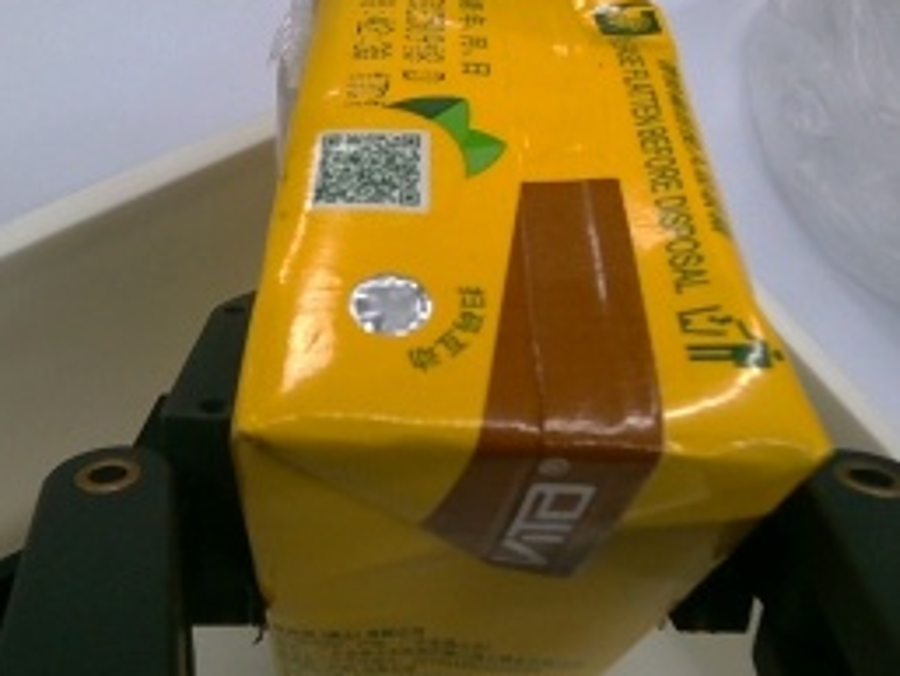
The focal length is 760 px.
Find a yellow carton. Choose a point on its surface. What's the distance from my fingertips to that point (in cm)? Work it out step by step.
Where the fingertips would meet: at (428, 353), depth ~ 11.2 cm
Yellow carton: at (527, 425), depth ~ 5.9 cm
Forward = object depth - fingertip depth = 5.9 - 11.2 = -5.3 cm
Right of the fingertips ~ 0.3 cm
Down from the fingertips ~ 0.5 cm
Distance = sqrt(forward**2 + right**2 + down**2) = sqrt((-5.3)**2 + 0.3**2 + 0.5**2) = 5.3 cm
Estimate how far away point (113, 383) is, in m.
0.134
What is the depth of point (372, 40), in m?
0.084
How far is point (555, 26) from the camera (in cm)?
8.7
